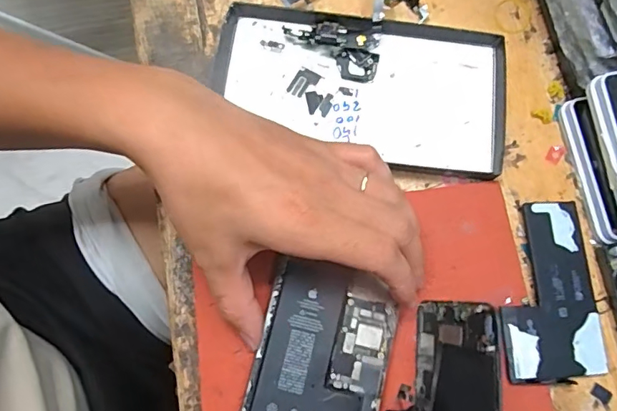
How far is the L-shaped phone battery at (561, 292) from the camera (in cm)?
29.7
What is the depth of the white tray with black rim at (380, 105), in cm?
32.7
